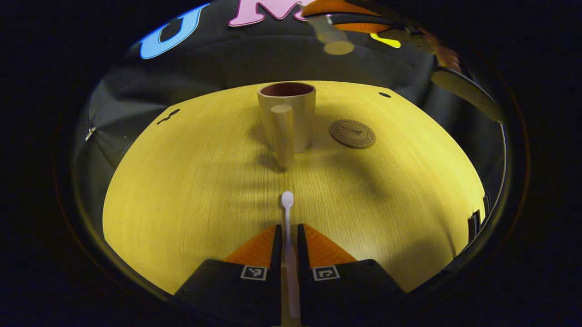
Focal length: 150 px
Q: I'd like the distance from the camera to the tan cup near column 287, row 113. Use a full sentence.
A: The tan cup near column 287, row 113 has a depth from the camera of 12.8cm.
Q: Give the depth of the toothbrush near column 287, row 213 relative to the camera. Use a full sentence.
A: The toothbrush near column 287, row 213 lies at roughly 15.2cm from the camera.
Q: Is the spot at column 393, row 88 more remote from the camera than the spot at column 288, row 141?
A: Yep
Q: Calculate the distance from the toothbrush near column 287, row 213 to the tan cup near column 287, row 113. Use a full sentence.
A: As the crow flies, the toothbrush near column 287, row 213 to the tan cup near column 287, row 113 is 11.8cm.
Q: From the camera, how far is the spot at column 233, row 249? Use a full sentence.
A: The camera's distance to the spot at column 233, row 249 comes out to 12.8cm.
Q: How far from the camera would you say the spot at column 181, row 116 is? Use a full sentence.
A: The spot at column 181, row 116 has a depth from the camera of 35.2cm.
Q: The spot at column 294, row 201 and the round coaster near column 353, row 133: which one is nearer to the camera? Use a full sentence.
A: Looking at the spot at column 294, row 201 and the round coaster near column 353, row 133, the camera sits closer to the spot at column 294, row 201.
